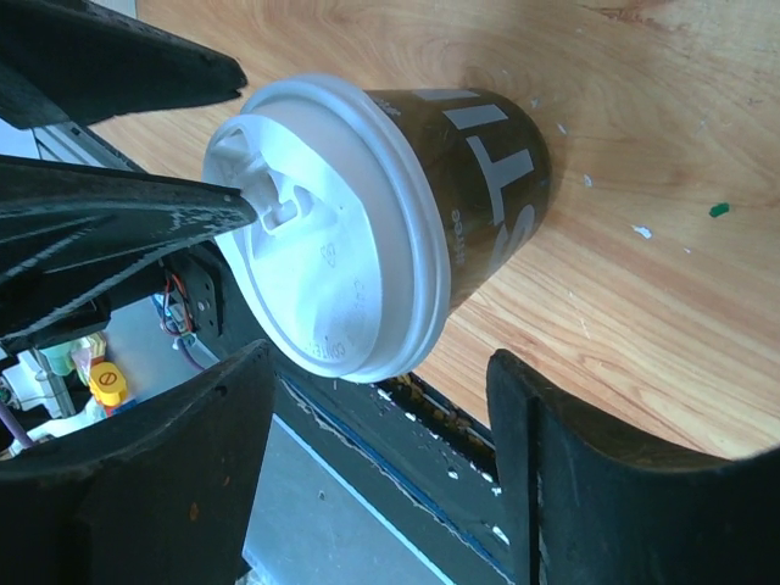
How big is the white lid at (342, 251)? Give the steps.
Physical size ≈ 8.5 cm
Opposite edges: (261, 91), (404, 372)
Size in the image = √((404 - 261)² + (372 - 91)²) = 315 px
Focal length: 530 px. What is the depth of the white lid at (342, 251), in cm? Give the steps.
Depth = focal length · physical size / size in the image = 530 · 8.5 / 315 = 14.3 cm
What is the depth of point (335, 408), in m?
0.385
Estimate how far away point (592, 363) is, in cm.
21.9
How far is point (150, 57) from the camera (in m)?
0.144
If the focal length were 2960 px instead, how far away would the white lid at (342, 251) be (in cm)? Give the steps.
Depth = focal length · physical size / size in the image = 2960 · 8.5 / 315 = 79.9 cm
